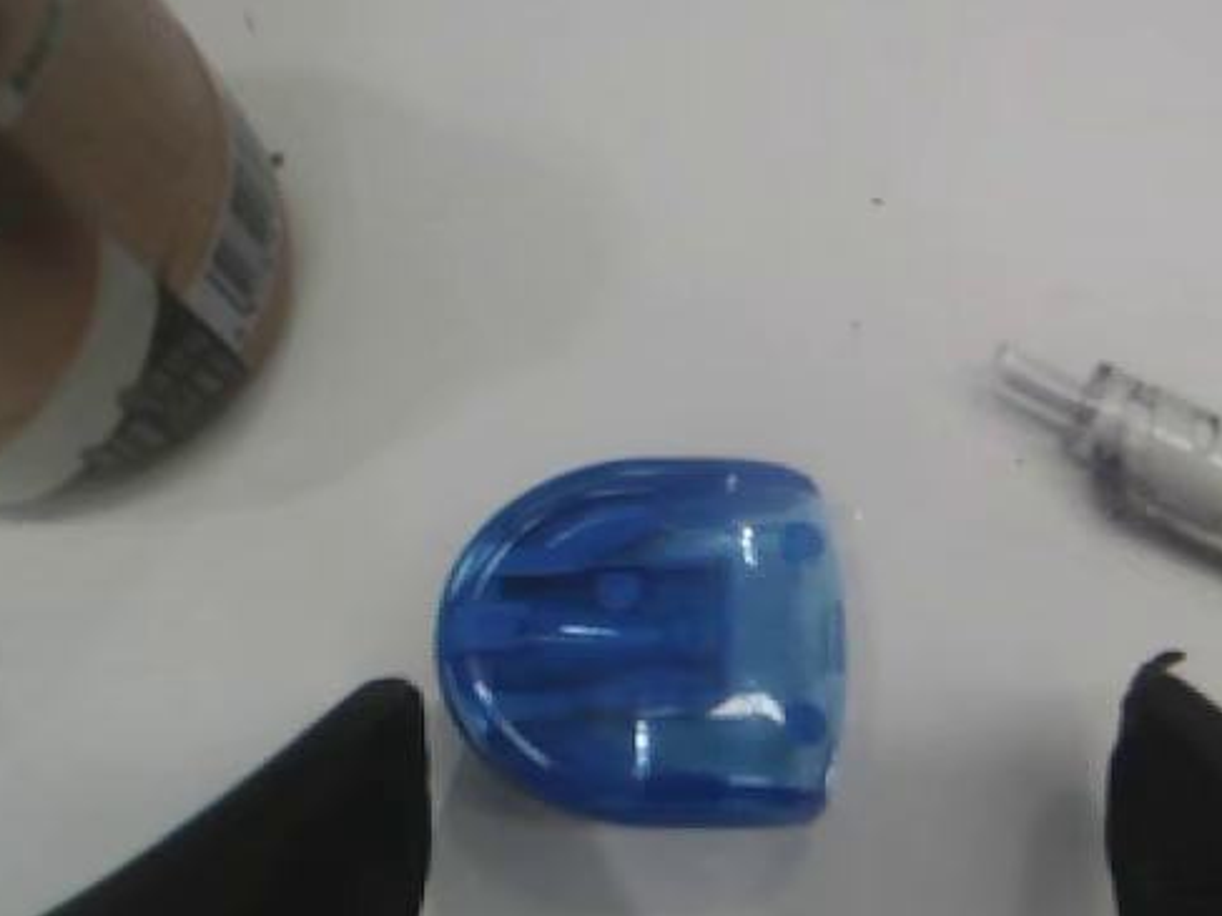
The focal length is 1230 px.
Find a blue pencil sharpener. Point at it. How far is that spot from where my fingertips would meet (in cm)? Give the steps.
Where the fingertips would meet: at (769, 763), depth ≈ 12.0 cm
Blue pencil sharpener: at (641, 623), depth ≈ 12.5 cm
Ahead = object depth - fingertip depth = 12.5 - 12.0 = 0.5 cm
Right of the fingertips ≈ -1.3 cm
Down from the fingertips ≈ -1.3 cm
Distance = √(ahead² + right² + down²) = √(0.5² + (-1.3)² + (-1.3)²) = 1.9 cm
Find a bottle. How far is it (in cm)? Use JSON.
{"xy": [111, 204], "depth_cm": 11.3}
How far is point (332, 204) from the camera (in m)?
0.159
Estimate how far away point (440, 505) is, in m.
0.146
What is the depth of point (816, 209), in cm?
15.7
